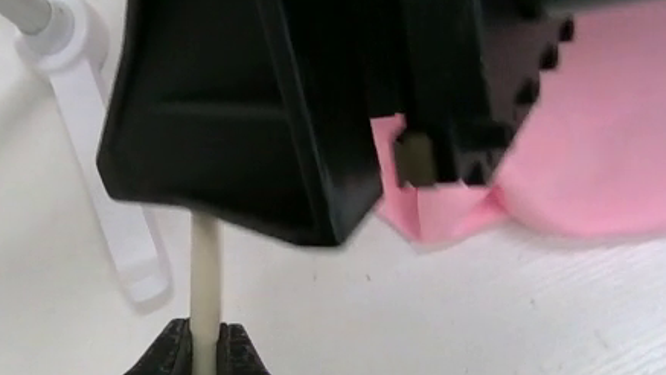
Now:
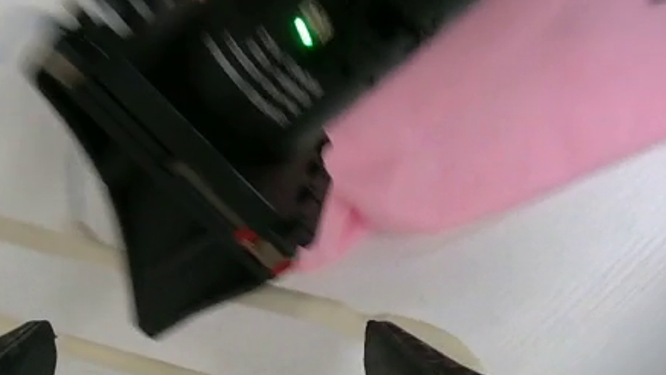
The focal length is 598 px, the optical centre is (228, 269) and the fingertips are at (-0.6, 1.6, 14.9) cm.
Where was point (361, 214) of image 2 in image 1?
[503, 197]
